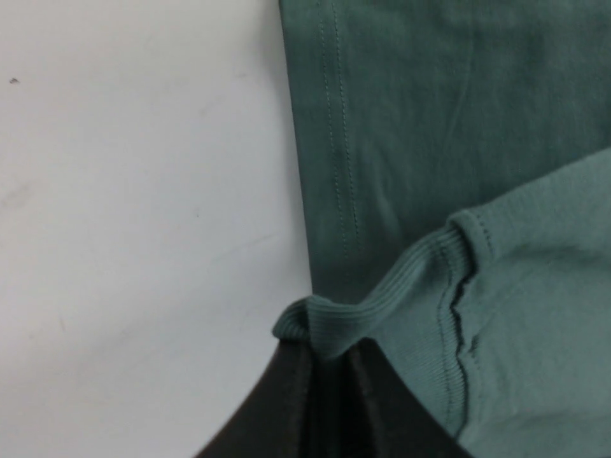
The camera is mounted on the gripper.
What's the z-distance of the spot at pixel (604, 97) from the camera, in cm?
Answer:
about 22.2cm
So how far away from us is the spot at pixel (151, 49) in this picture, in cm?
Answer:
about 23.9cm
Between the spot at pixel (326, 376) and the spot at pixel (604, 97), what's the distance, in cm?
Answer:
about 17.7cm
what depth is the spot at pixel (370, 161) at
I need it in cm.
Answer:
about 23.1cm
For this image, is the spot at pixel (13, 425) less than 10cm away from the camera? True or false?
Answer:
false
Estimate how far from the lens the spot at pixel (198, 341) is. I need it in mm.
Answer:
about 245mm
